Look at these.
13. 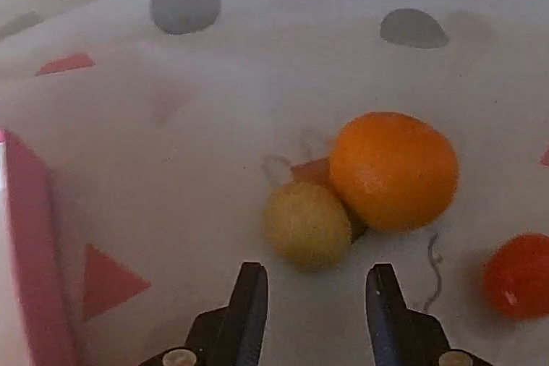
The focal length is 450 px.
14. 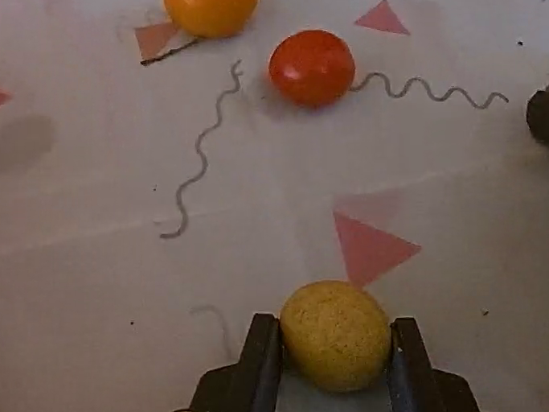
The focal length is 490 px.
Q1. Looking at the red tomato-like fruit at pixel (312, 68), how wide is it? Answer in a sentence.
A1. The span of the red tomato-like fruit at pixel (312, 68) from edge to edge is 3.0 cm.

